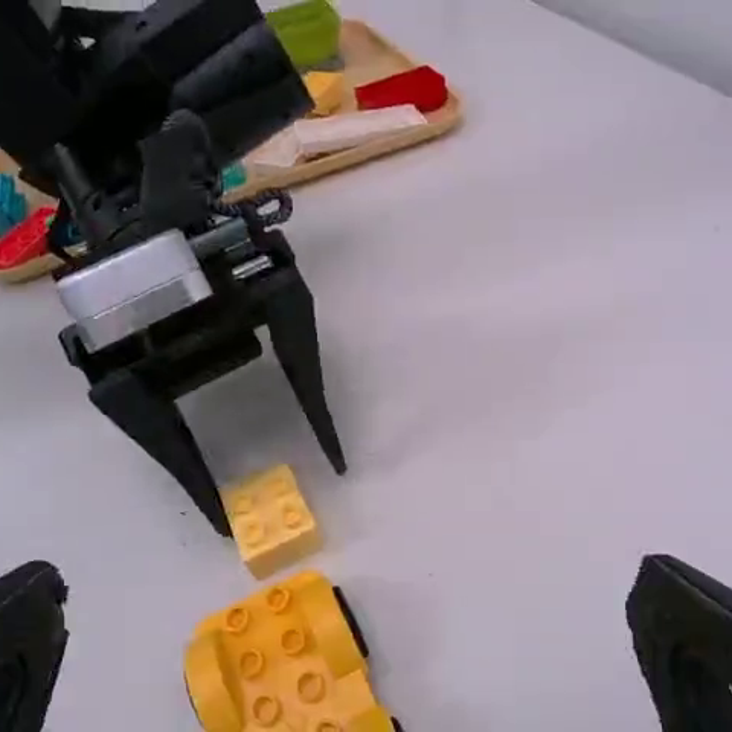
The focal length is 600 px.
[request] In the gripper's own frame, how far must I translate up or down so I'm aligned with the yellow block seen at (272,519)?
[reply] 8.8 cm down
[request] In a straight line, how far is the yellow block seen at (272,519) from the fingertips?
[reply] 15.5 cm
